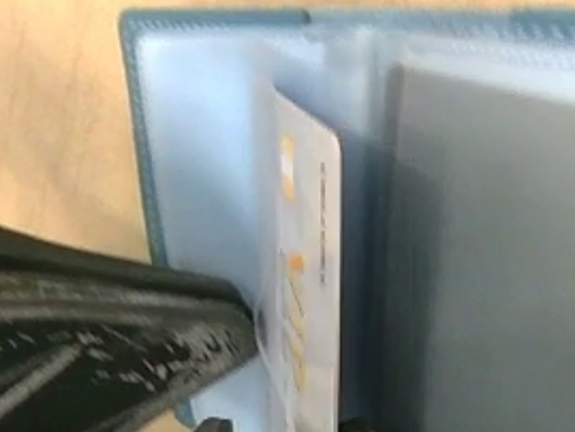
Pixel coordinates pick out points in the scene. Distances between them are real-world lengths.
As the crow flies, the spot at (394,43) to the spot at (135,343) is 7.4 cm.
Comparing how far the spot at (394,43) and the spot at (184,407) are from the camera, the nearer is the spot at (394,43).
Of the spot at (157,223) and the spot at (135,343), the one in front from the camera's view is the spot at (135,343).
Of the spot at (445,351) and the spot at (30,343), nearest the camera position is the spot at (445,351).
